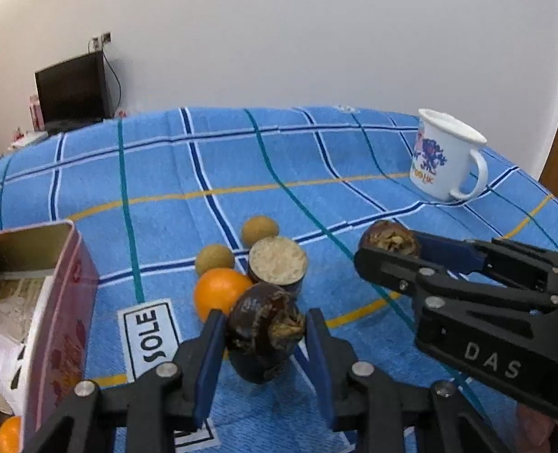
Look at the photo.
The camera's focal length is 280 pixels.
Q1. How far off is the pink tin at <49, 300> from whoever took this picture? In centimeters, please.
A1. 10.0 cm.

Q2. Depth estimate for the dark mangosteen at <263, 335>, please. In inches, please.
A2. 4.1 in, roughly.

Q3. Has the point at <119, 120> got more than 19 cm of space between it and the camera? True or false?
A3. True.

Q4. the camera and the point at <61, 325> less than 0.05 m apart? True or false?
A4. False.

